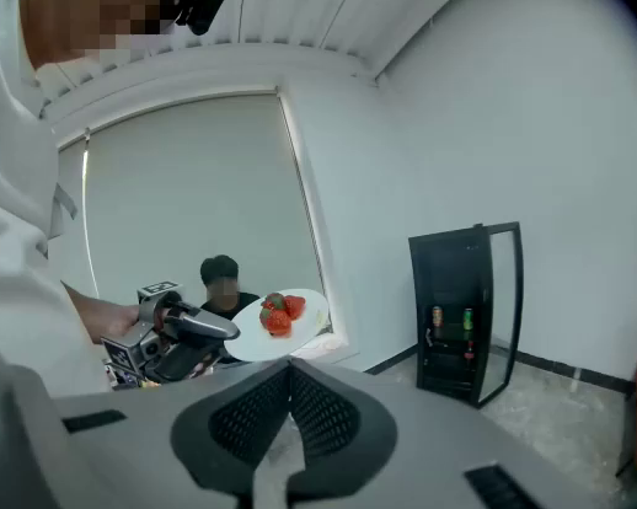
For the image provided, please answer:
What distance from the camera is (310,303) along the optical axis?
0.857ft

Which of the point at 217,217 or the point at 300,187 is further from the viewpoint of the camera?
the point at 300,187

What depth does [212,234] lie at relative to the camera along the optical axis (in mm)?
1167

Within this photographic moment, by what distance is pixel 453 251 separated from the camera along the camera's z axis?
36.36 inches

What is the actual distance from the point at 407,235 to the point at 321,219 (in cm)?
77.1

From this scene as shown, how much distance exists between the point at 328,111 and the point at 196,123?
1.06 meters

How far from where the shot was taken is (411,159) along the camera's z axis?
161.3 cm

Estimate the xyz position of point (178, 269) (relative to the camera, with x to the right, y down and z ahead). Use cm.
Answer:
(-95.1, 9.0, 106.2)

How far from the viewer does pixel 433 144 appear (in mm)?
1371

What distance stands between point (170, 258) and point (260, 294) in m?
0.69

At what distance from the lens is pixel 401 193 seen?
5.023 feet

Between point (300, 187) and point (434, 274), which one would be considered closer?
point (434, 274)

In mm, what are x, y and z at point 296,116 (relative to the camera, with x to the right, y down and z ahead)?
(-138, -1049, 1242)

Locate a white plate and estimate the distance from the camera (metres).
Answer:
[304, 328], 0.227 metres

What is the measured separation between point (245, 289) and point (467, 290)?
1.43 meters

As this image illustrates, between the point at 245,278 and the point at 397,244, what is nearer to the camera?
the point at 245,278

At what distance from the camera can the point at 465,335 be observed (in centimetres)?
91.8

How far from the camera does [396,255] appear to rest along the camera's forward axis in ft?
4.79
